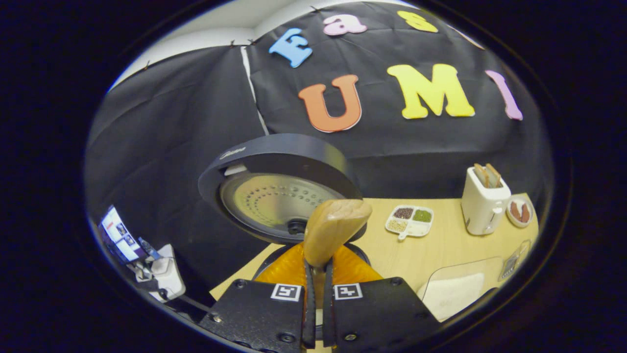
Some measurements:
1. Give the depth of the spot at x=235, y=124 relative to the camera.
29.4 inches
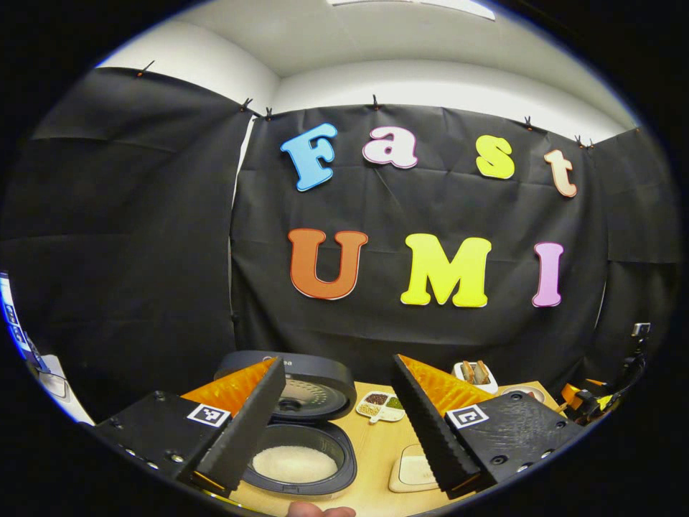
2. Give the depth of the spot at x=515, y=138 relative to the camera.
27.6 inches
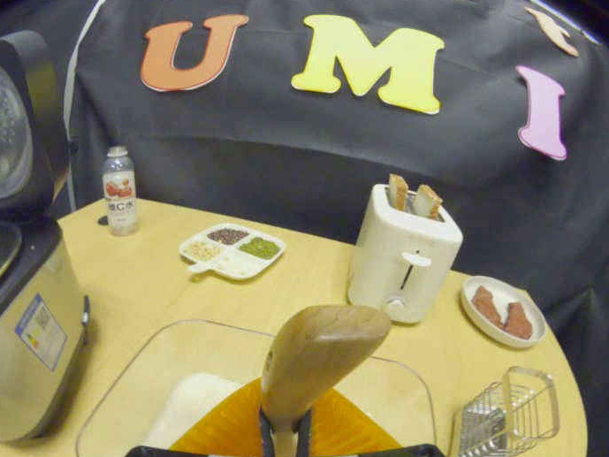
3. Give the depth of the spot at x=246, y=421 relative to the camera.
3.3 inches
